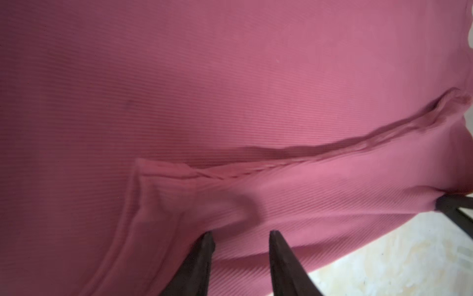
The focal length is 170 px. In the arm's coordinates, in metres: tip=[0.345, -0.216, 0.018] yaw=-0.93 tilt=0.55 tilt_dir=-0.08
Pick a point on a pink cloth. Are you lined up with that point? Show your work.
Pink cloth: pixel (273, 94)
Spot straight below the gripper: (230, 230)
Error right in the image ≈ 0.027 m
Error up in the image ≈ 0.081 m
Image right, in the arm's axes = (cos(yaw), sin(yaw)) = (cos(-0.93), sin(-0.93)) = (0.598, -0.802)
Image up, in the arm's axes = (-sin(yaw), cos(yaw)) = (0.802, 0.598)
Move = error right × image right + error up × image up = 0.027 × (0.598, -0.802) + 0.081 × (0.802, 0.598) = (0.081, 0.027) m
New position = tip + move = (0.345, -0.216) + (0.081, 0.027) = (0.426, -0.189) m
Length of the move = √(0.081² + 0.027²) = 0.085 m
Lined up (within 0.02 m)? 0.085 ≥ 0.02, so no
